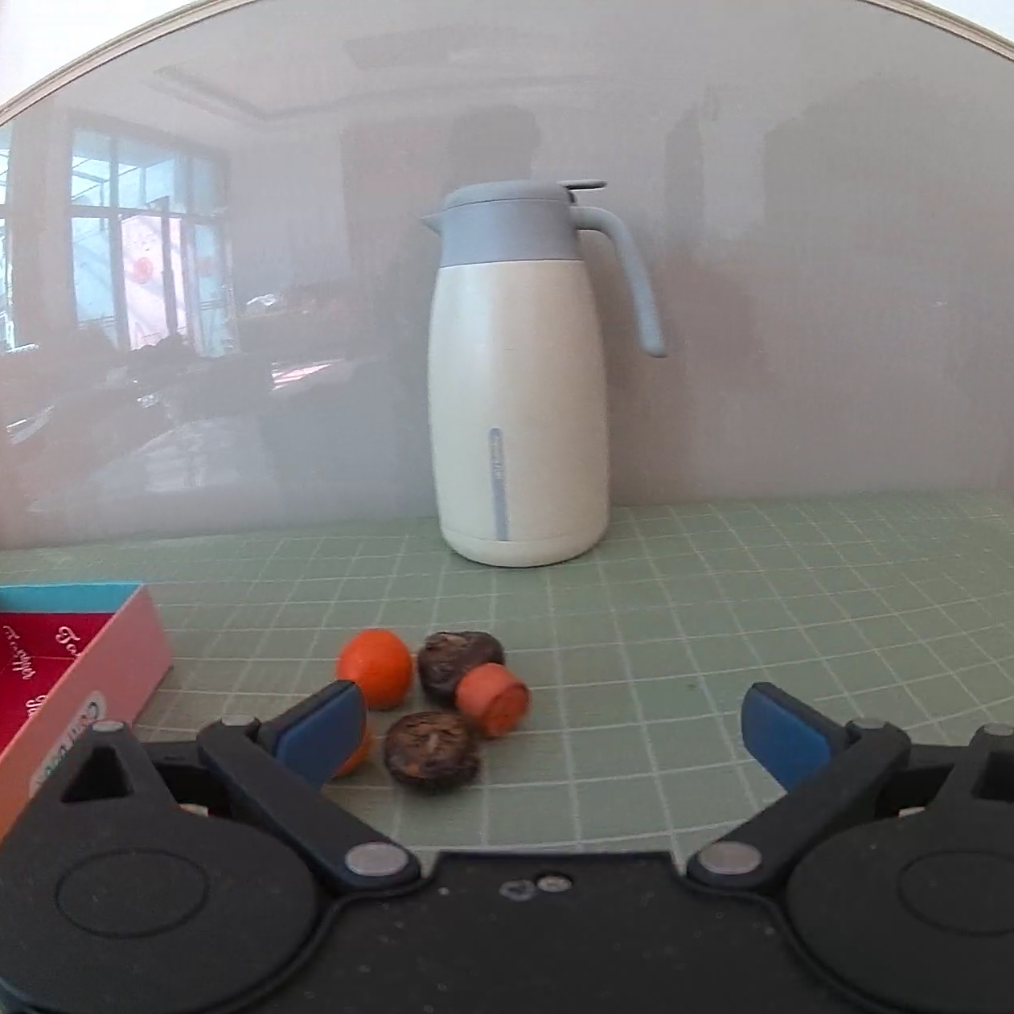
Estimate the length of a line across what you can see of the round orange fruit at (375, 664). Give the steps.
True size ≈ 3.8 cm
Edges: (349, 640), (406, 694)
Size in the image = √((406 - 349)² + (694 - 640)²) = 79 px
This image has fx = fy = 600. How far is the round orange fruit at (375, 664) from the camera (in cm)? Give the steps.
Depth = focal length · true size / size in the image = 600 · 3.8 / 79 = 28.9 cm
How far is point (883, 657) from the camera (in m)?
0.30
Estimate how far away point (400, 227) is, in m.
0.44
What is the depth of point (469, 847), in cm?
21.2
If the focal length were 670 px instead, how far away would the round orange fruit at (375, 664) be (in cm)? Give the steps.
Depth = focal length · true size / size in the image = 670 · 3.8 / 79 = 32.2 cm
